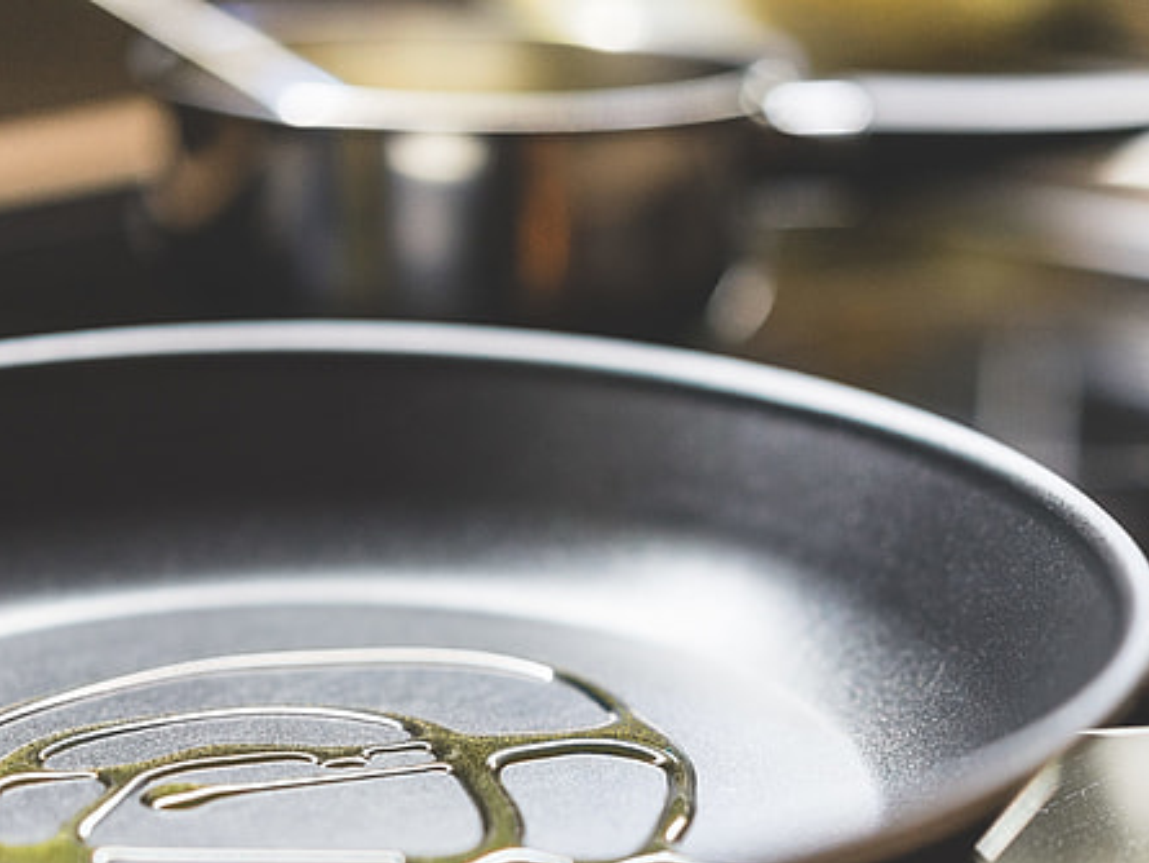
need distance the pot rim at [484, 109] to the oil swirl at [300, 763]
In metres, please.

0.265 m

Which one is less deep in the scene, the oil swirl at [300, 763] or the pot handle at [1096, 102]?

the oil swirl

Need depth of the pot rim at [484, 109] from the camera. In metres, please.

0.725 m

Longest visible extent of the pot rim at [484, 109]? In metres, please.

0.159 m

